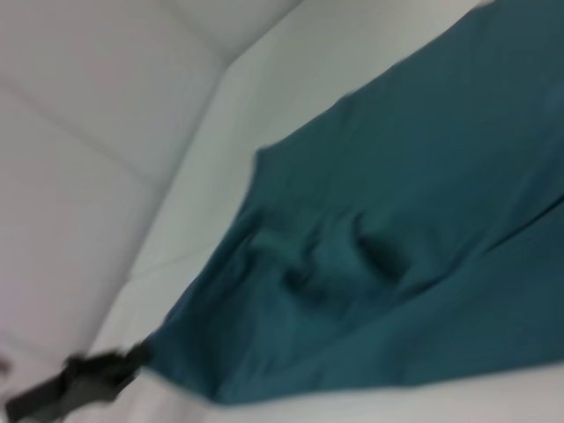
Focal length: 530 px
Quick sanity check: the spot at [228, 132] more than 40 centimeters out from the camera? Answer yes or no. Yes.
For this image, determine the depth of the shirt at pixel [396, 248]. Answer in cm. 45.6 centimeters.
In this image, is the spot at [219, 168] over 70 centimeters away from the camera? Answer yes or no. Yes.
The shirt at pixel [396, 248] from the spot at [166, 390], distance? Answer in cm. 35.6 centimeters.
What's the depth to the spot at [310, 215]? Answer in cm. 60.1 centimeters.
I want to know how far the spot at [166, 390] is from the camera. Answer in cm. 64.7 centimeters.
